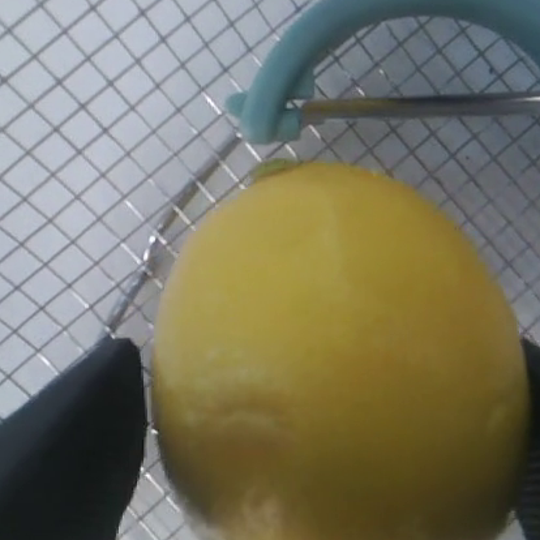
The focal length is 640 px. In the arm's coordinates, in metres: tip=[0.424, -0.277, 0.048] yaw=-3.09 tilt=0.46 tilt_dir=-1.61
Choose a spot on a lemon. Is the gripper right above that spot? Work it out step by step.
Lemon: pixel (337, 360)
Spot straight below the gripper: (317, 383)
Error right in the picture: about 0.001 m
Error up in the picture: about 0.008 m
Picture right, in the arm's axes = (cos(yaw), sin(yaw)) = (cos(-3.09), sin(-3.09)) = (-0.999, -0.052)
Picture up, in the arm's axes = (-sin(yaw), cos(yaw)) = (0.052, -0.999)
Move = error right * picture right + error up * picture up = 0.001 * (-0.999, -0.052) + 0.008 * (0.052, -0.999) = (-0.001, -0.008) m
New position = tip + move = (0.424, -0.277) + (-0.001, -0.008) = (0.423, -0.285) m
Length of the move = sqrt((-0.001)^2 + (-0.008)^2) = 0.008 m
Lined up (within 0.02 m)? 0.008 < 0.02, so yes
